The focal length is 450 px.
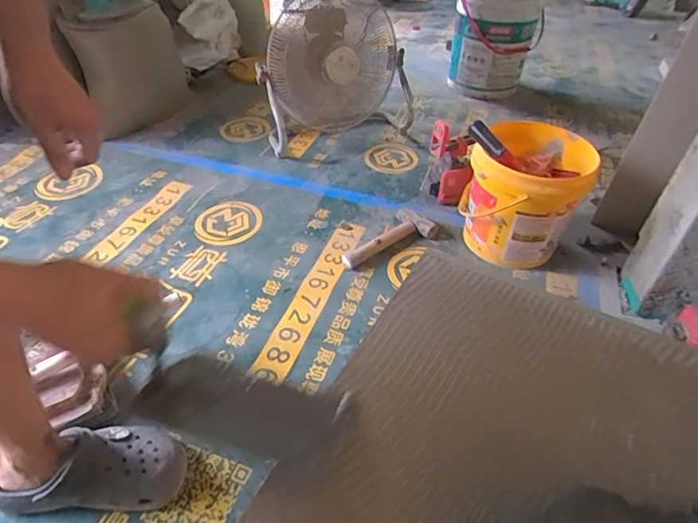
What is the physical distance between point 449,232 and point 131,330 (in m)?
0.882

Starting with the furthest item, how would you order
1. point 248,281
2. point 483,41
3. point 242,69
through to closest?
point 242,69 → point 483,41 → point 248,281

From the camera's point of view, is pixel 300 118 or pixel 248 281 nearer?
pixel 248 281

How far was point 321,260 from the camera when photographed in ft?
3.367

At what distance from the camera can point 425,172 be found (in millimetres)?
1274

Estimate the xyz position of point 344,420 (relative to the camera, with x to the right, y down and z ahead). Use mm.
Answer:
(-4, 128, 362)

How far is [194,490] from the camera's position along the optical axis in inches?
25.76

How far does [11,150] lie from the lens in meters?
1.312

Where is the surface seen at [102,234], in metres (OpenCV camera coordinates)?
(-0.583, -0.063, 1.066)

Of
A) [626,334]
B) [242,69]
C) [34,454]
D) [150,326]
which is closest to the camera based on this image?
[150,326]

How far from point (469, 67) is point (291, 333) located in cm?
116.7

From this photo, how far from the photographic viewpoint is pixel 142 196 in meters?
1.191

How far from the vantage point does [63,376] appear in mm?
717

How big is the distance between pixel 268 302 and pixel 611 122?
1.417 meters

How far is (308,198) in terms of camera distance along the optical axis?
119.3cm

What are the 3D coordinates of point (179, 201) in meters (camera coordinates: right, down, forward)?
(-0.437, -0.155, 1.164)

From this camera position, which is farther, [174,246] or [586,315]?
[174,246]

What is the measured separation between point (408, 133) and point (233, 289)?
80.3 centimetres

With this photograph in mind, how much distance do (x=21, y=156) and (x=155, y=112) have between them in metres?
0.399

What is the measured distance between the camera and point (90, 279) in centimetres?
35.3

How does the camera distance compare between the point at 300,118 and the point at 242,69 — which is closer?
the point at 300,118

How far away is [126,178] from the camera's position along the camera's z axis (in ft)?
4.096

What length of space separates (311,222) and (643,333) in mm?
806
